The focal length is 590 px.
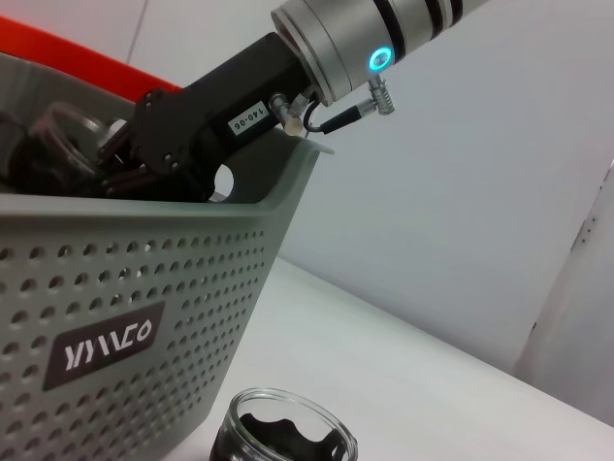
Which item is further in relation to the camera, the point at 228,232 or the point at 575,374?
the point at 575,374

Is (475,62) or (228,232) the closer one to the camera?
(228,232)

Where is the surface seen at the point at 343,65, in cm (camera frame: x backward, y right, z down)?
(-29.2, 1.8, -8.1)

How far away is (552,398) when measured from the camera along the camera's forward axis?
0.723 meters

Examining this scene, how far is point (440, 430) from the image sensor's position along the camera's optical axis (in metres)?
0.511

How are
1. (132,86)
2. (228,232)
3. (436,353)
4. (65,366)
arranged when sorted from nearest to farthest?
1. (65,366)
2. (228,232)
3. (132,86)
4. (436,353)

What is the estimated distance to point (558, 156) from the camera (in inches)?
30.35

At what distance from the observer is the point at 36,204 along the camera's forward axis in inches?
6.08

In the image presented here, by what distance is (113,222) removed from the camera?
18.3 centimetres

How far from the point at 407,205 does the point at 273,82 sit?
0.562 meters

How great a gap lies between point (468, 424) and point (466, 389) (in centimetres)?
9.0

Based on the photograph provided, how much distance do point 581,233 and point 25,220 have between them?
2.473ft

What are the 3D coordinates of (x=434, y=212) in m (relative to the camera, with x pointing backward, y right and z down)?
(-0.821, 0.176, -0.026)

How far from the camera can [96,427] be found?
0.767ft

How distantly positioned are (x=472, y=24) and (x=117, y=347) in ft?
2.358

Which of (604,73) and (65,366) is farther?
(604,73)

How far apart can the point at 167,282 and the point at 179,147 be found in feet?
0.280

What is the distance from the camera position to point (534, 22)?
774 millimetres

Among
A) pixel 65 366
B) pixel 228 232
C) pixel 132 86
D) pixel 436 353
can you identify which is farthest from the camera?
pixel 436 353

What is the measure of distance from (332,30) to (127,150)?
0.120 meters

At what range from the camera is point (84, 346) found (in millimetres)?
204

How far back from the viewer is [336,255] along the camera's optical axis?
866mm

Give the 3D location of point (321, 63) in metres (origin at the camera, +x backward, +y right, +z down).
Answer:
(-0.286, 0.007, -0.080)
